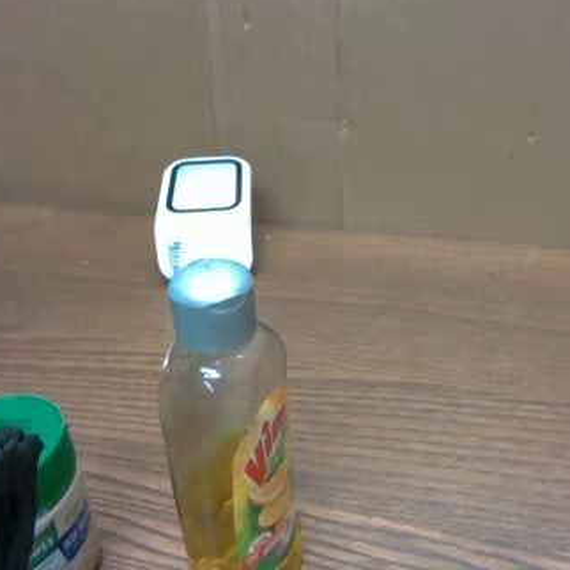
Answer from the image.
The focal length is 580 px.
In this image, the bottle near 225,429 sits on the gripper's left.
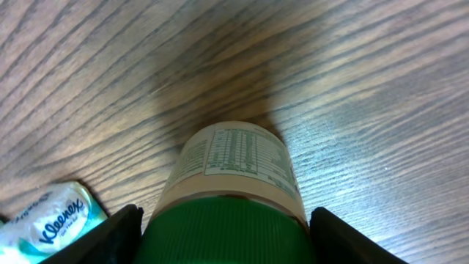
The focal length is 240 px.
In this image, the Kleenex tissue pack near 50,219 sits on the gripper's left.
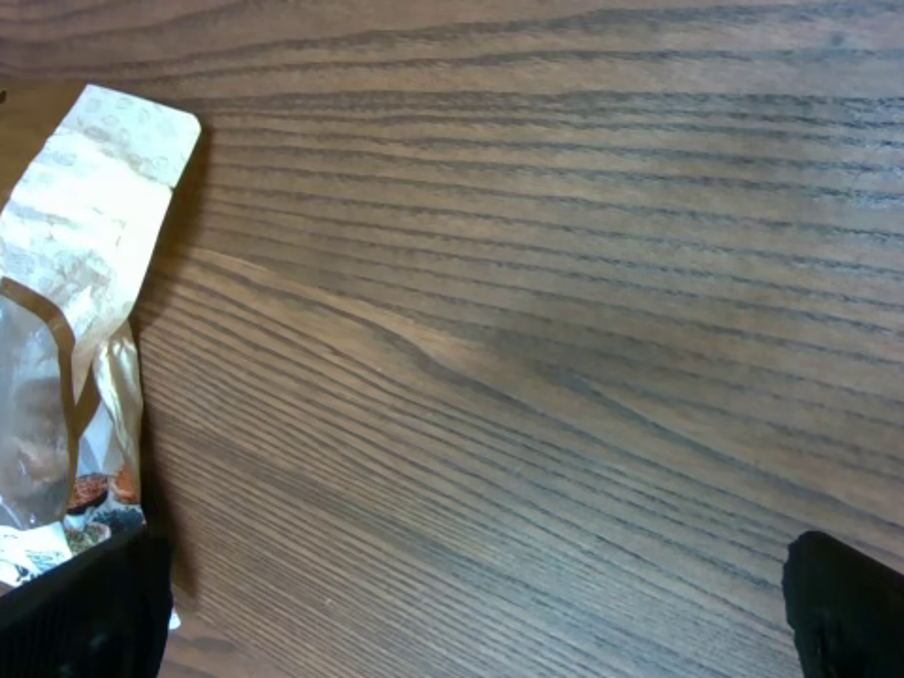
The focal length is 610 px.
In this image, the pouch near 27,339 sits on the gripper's left.
